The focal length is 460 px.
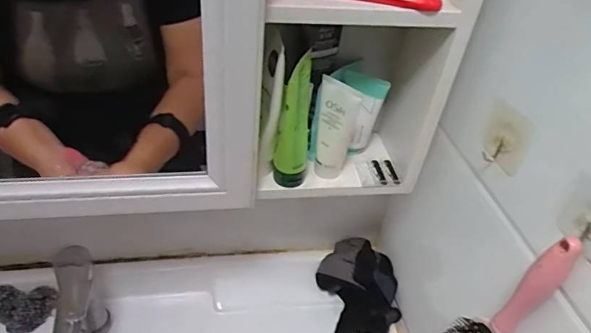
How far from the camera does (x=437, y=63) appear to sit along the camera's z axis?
45.1 cm

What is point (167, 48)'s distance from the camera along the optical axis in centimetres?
76.9

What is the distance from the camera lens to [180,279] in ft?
2.38

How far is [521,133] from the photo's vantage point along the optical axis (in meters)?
0.43

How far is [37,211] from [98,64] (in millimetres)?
354

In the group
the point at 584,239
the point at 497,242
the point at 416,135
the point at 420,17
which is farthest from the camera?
the point at 497,242

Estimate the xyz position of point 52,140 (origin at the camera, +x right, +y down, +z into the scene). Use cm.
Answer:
(-37.6, -4.0, 70.3)

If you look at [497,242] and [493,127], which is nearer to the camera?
[493,127]

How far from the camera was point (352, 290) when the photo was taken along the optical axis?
0.72m

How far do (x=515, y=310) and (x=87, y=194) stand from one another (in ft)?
1.37

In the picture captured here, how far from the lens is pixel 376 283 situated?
708 mm

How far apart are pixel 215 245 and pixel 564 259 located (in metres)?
0.50

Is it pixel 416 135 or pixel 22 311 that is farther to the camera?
pixel 22 311

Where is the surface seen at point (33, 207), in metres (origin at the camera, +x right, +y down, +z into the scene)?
(-0.255, 0.040, 0.442)

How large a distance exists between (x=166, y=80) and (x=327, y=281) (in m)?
0.44

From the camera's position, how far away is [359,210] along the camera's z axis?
737 millimetres

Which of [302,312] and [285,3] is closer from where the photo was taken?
[285,3]

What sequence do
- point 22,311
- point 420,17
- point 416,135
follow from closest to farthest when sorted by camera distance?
point 420,17 → point 416,135 → point 22,311

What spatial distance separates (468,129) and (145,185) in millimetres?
345

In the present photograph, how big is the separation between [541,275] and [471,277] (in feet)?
1.29

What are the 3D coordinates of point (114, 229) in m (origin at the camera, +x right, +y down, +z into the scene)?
(-0.272, 0.095, 0.682)

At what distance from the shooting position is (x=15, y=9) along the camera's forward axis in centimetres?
62.9

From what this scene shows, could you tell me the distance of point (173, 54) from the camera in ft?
2.54
